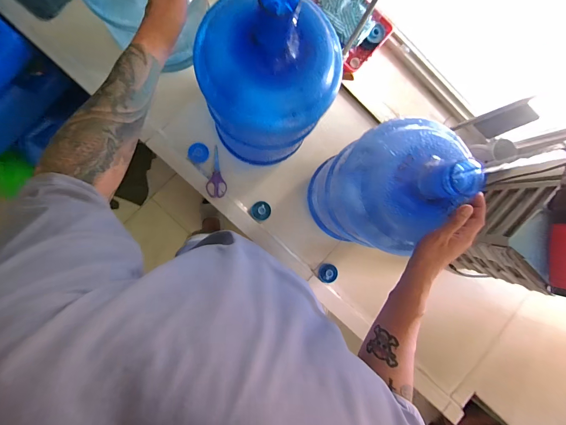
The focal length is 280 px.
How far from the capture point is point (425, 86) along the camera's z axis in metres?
0.868

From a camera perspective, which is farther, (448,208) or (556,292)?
(556,292)

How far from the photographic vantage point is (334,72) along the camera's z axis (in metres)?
0.486

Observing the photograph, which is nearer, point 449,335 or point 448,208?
point 448,208

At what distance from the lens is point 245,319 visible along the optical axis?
0.264m

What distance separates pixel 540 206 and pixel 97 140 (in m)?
0.852

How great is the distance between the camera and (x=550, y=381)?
105.5cm

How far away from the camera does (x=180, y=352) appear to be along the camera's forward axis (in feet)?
0.645

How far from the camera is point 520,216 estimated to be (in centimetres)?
65.9

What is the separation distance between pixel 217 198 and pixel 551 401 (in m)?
1.446

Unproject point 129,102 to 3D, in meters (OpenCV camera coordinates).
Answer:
(-0.203, -0.145, 0.374)

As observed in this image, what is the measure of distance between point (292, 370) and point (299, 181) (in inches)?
25.87

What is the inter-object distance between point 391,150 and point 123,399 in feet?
1.522

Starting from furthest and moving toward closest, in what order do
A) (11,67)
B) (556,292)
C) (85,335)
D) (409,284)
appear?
(11,67), (556,292), (409,284), (85,335)

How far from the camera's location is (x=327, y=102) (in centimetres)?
49.6

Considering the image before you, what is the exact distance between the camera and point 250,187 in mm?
818

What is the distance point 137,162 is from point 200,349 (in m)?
1.333

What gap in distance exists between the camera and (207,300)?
0.260m

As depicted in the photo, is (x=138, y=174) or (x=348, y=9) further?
(x=138, y=174)

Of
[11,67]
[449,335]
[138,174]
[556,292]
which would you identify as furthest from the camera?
[138,174]

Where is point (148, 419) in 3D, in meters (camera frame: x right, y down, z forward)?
(-0.076, 0.116, 0.159)

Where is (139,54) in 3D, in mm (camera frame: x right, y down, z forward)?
(-191, -210, 376)

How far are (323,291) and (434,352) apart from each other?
44.2 centimetres
